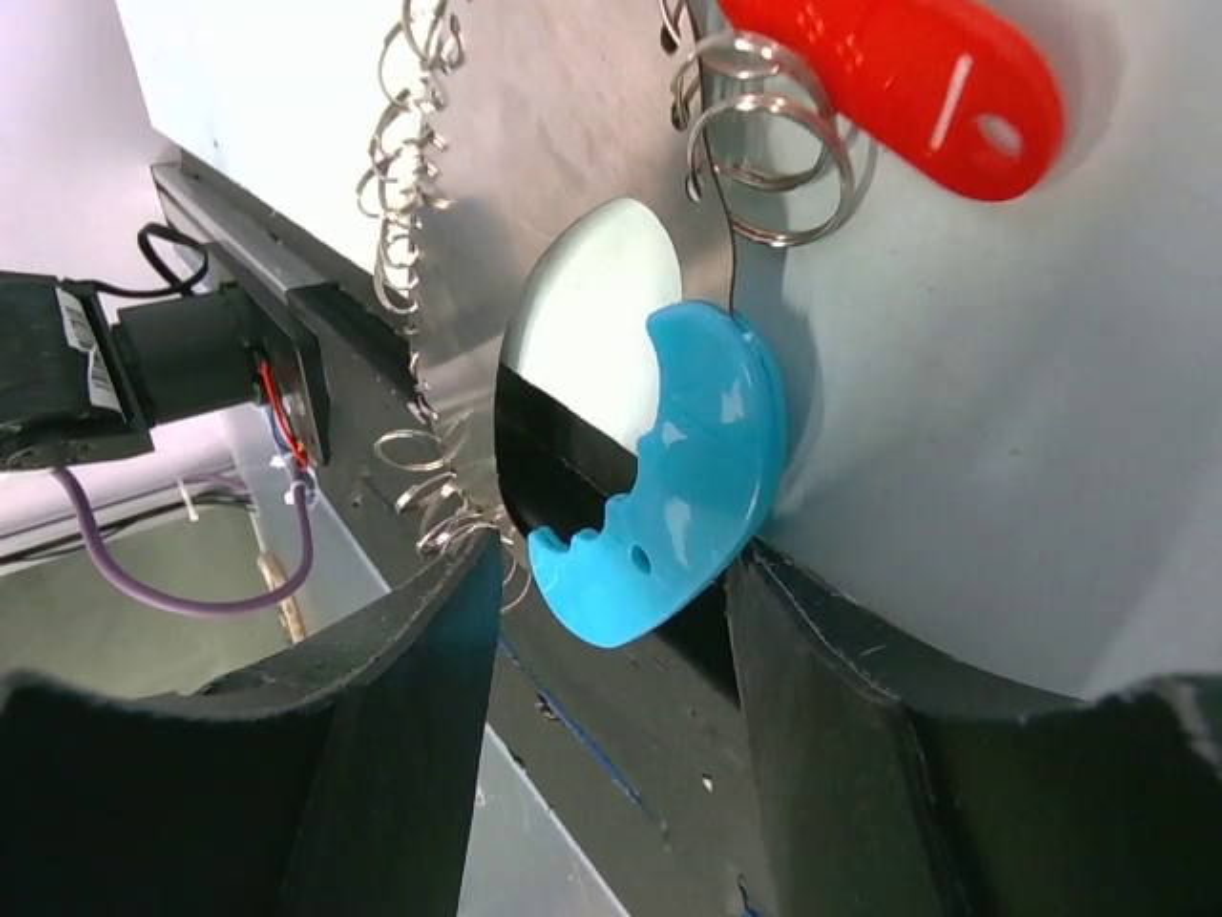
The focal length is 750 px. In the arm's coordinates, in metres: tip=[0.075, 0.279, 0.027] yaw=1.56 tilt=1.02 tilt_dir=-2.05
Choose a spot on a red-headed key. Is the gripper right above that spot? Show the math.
Red-headed key: at (936, 77)
Spot straight below the gripper: (623, 543)
Offset right in the picture ≈ 0.050 m
Offset up in the picture ≈ 0.085 m
Picture right, in the arm's axes = (cos(yaw), sin(yaw)) = (cos(1.56), sin(1.56)) = (0.011, 1.000)
Picture up, in the arm's axes = (-sin(yaw), cos(yaw)) = (-1.000, 0.011)
Move = offset right × picture right + offset up × picture up = 0.050 × (0.011, 1.000) + 0.085 × (-1.000, 0.011) = (-0.084, 0.051) m
Target = tip + move = (0.075, 0.279) + (-0.084, 0.051) = (-0.009, 0.330) m
Length of the move = √((-0.084)² + 0.051²) = 0.098 m
Lined up (within 0.02 m)? 0.098 ≥ 0.02, so no
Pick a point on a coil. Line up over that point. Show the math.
Coil: at (396, 190)
Spot straight below the gripper: (623, 543)
Offset right in the picture ≈ -0.109 m
Offset up in the picture ≈ 0.056 m
Picture right, in the arm's axes = (cos(yaw), sin(yaw)) = (cos(1.56), sin(1.56)) = (0.011, 1.000)
Picture up, in the arm's axes = (-sin(yaw), cos(yaw)) = (-1.000, 0.011)
Move = offset right × picture right + offset up × picture up = -0.109 × (0.011, 1.000) + 0.056 × (-1.000, 0.011) = (-0.057, -0.108) m
Target = tip + move = (0.075, 0.279) + (-0.057, -0.108) = (0.018, 0.171) m
Length of the move = √((-0.057)² + (-0.108)²) = 0.122 m
Already lined up (within 0.02 m)? 0.122 ≥ 0.02, so no
